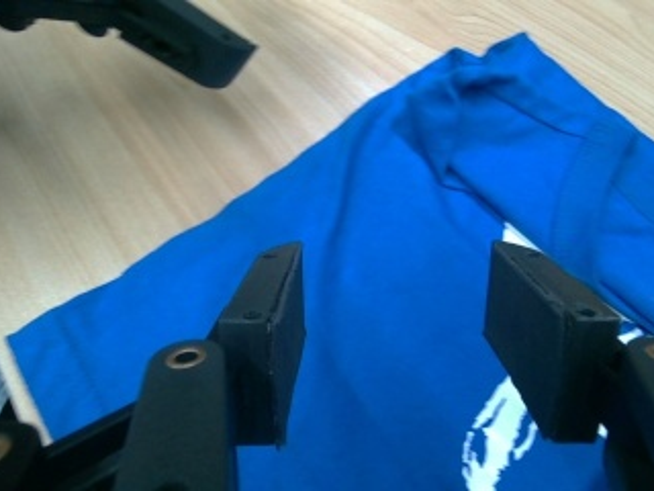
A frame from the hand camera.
Work out how far point (295, 52) is from the camera's viewpoint. No need to be exact. 24 centimetres.
How far is point (460, 363) from where the picture was taken? No need to be exact. 16 centimetres.
Depth to point (307, 293), please. No need to be exact. 17 centimetres.
Checking: how far is the blue cloth located at (383, 254) from my camera right now? No need to be exact. 18 centimetres.
Tell me the distance from the viewpoint to point (426, 189). No need to be exact. 19 centimetres.
Report the point-to-point distance between the blue cloth located at (383, 254) and point (426, 189). No need to be exact. 4 centimetres.
What is the depth value of point (424, 46)? No need to be exact. 24 centimetres.
